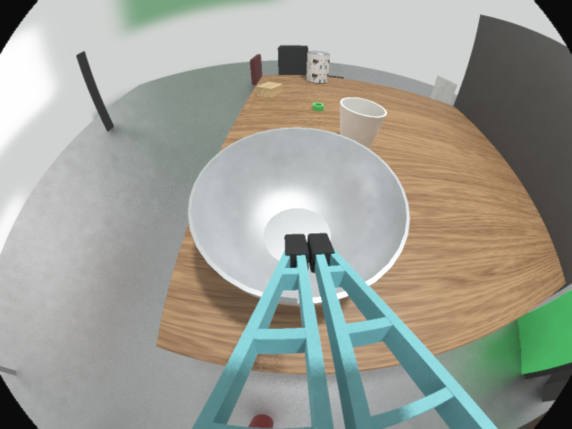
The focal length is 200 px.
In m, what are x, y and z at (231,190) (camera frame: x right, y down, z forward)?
(-0.062, -0.027, 0.226)

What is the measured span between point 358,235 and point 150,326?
1.029 meters

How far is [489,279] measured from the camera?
0.600 ft

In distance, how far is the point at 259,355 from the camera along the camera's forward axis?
16.0cm

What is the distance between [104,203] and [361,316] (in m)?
1.875

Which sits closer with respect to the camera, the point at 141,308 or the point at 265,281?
the point at 265,281

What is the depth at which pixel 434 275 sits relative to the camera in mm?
199

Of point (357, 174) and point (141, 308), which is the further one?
point (141, 308)

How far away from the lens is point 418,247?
224 mm

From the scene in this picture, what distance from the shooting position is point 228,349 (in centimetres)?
16.2

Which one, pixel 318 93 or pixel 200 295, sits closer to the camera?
pixel 200 295

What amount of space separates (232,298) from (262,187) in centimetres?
13.7

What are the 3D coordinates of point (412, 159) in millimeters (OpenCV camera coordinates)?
(246, -107, 334)

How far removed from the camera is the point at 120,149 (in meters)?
1.667

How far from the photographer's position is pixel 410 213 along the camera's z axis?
0.843 feet

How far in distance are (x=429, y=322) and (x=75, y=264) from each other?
1827mm

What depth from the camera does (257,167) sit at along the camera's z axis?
0.244 m
